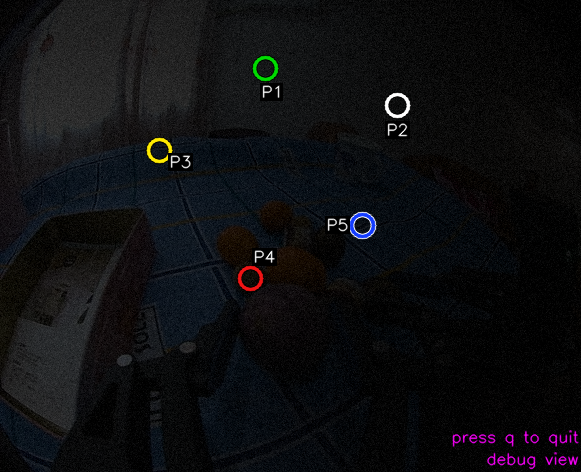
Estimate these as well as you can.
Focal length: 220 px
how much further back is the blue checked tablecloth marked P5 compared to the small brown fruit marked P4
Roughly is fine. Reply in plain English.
Along the optical axis, the blue checked tablecloth marked P5 lies beyond the small brown fruit marked P4 by 12 centimeters.
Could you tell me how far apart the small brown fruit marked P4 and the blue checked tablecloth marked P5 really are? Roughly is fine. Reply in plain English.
A string stretched from the small brown fruit marked P4 to the blue checked tablecloth marked P5 would measure 18 centimeters.
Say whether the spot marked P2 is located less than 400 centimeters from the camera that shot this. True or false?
true
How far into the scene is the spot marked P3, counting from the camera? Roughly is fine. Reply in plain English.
From the lens, the spot marked P3 is about 34 centimeters away.
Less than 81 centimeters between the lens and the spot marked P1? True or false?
false
